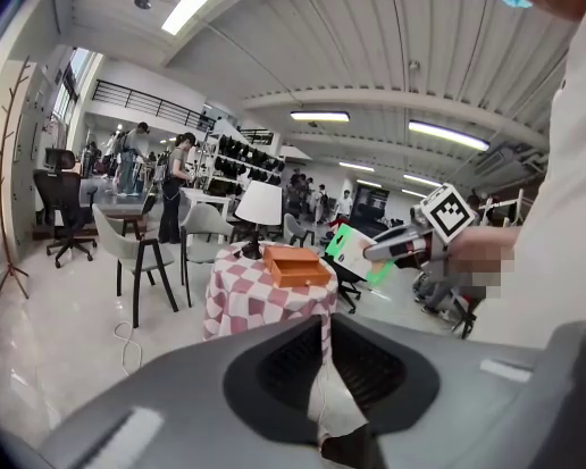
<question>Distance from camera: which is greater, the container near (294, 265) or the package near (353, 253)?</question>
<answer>The container is the farther one.</answer>
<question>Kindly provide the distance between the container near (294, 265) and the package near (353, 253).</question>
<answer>Estimated: 0.50m.</answer>
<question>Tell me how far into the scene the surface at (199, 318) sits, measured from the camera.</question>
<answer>It's roughly 1.22m from the lens.</answer>
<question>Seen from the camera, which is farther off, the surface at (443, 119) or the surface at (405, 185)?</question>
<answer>the surface at (405, 185)</answer>
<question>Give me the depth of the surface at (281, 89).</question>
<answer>Around 2.56m.</answer>
